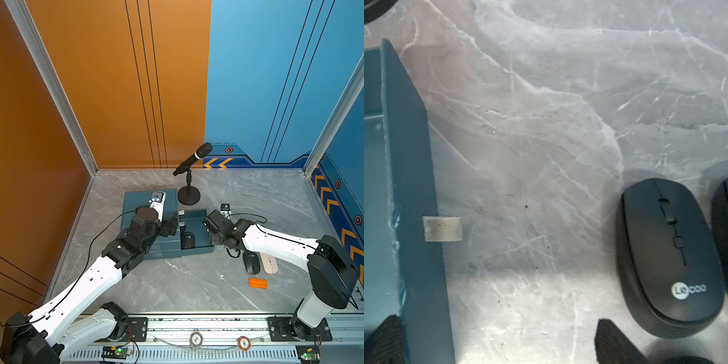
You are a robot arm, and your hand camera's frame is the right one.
The forward offset of the teal thin-walled drawer @ <406, 211> from the gripper's fingertips along the approach axis is 41 mm.
The arm's lateral step to align the jaws with the teal thin-walled drawer @ <406, 211> is 53 mm to the left.
Looking through the wrist camera, the vertical separation between the gripper's forward line and the teal thin-walled drawer @ <406, 211> is 29 mm up.
